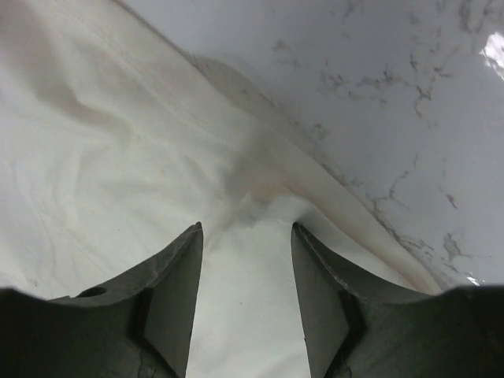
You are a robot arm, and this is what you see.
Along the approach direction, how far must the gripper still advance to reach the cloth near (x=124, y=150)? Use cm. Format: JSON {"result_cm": 5.3}
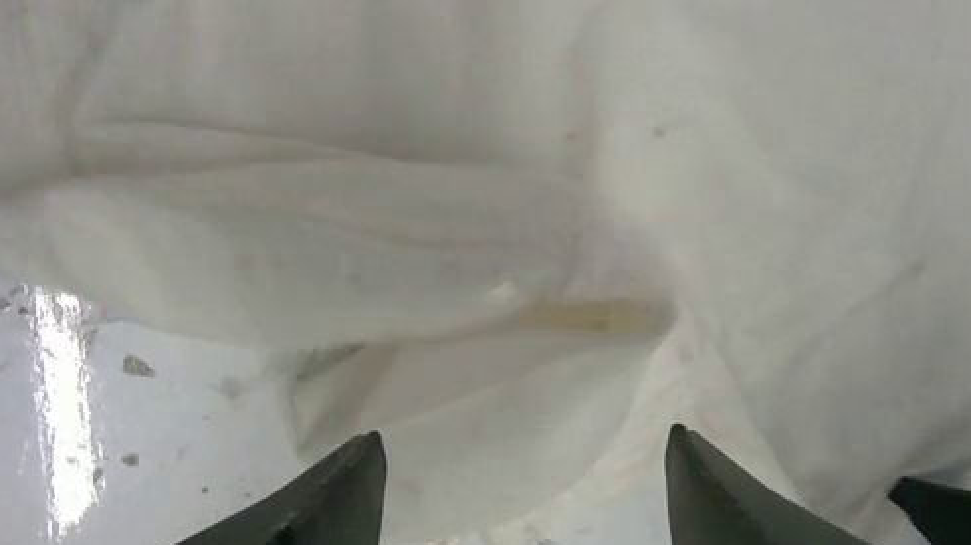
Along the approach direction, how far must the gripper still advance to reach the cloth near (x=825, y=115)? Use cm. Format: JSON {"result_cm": 22.1}
